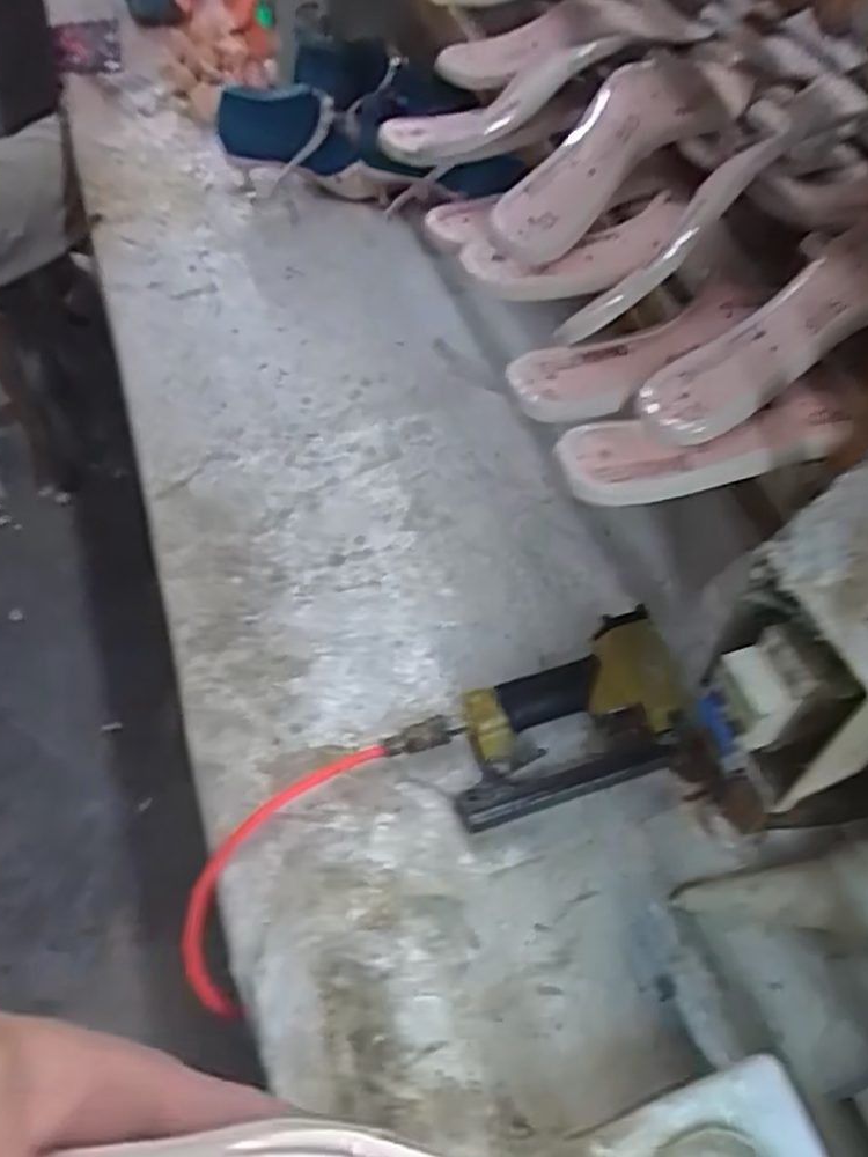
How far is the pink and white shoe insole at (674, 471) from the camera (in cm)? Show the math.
Edge pixels: (563, 475), (848, 417)
Actual span ≈ 14.9 cm
Apparent span = √((848 − 563)² + (475 − 417)²) = 291 px
Focal length ≈ 860 px
Depth = focal length × actual span ÷ apparent span = 860 × 14.9 ÷ 291 = 44.0 cm
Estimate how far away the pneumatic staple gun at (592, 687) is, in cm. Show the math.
Edge pixels: (454, 797), (678, 719)
Actual span ≈ 18.4 cm
Apparent span = √((678 − 454)² + (797 − 719)²) = 237 px
Depth = focal length × actual span ÷ apparent span = 860 × 18.4 ÷ 237 = 66.8 cm
